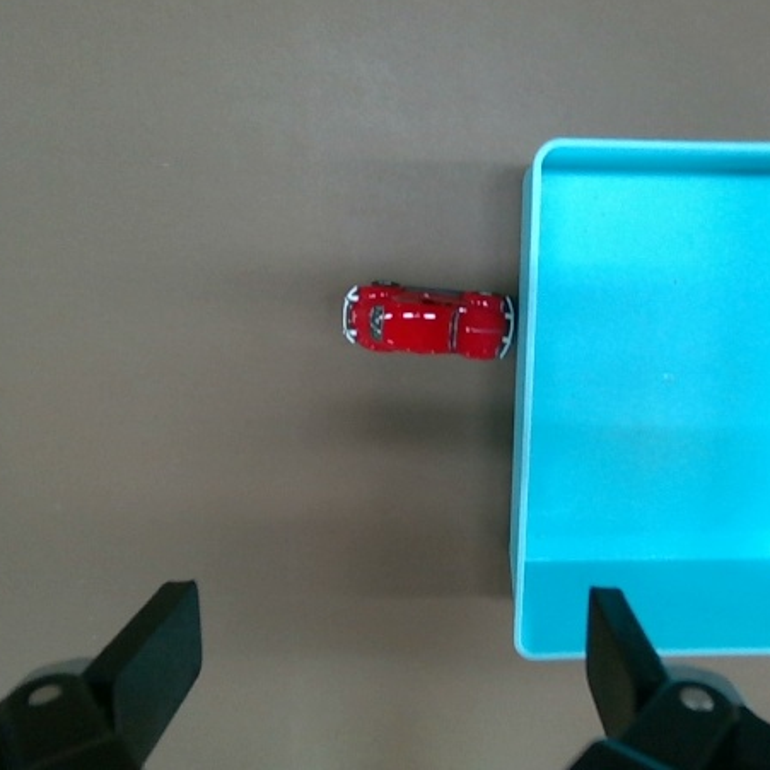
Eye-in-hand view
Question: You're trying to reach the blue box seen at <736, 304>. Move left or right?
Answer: right

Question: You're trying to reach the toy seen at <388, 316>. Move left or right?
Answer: left

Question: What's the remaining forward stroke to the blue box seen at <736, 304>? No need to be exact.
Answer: 31 centimeters

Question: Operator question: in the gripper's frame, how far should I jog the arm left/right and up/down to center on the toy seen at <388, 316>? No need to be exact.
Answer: left by 2 centimeters / up by 6 centimeters

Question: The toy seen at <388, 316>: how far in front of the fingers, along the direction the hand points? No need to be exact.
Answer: 28 centimeters

